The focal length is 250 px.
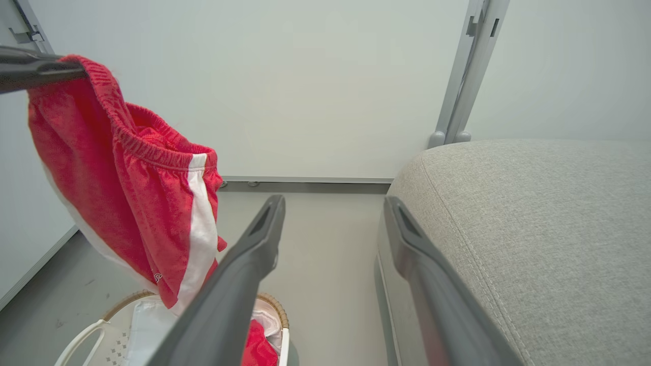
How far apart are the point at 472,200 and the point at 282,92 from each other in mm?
489

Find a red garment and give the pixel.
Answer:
(152,203)

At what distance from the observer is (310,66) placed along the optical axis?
575mm

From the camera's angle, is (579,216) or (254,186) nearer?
(579,216)

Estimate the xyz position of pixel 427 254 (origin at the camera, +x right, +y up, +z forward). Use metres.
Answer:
(0.031, -0.022, 0.075)

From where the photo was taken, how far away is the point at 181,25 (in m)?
0.526

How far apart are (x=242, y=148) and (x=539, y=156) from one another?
2.140 feet

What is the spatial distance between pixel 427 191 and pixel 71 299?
79.1cm

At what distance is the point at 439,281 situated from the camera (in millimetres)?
67

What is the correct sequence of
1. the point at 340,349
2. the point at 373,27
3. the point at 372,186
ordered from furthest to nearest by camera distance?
the point at 372,186, the point at 373,27, the point at 340,349

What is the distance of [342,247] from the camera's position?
64.9 cm

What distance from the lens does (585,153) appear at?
1.098 ft

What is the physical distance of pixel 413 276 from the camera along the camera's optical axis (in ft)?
0.249

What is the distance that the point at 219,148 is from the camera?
0.712 metres

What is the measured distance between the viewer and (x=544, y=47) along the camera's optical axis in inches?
20.78

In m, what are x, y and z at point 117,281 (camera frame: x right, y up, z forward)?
(-0.496, -0.237, 0.577)

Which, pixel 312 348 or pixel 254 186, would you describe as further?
pixel 254 186

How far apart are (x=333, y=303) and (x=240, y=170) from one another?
18.26 inches
